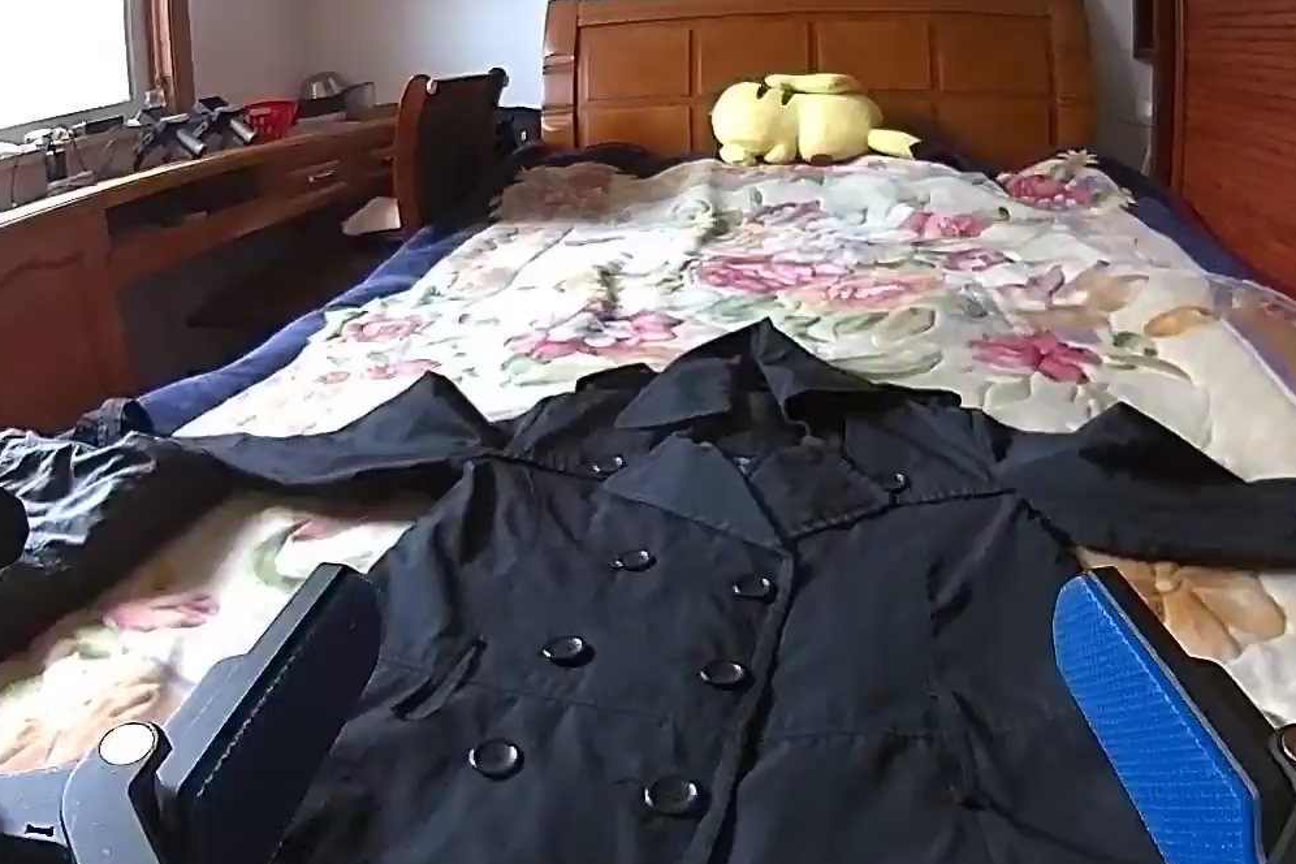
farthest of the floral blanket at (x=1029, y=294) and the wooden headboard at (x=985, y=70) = wooden headboard
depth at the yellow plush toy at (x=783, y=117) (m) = 1.7
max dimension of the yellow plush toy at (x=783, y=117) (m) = 0.4
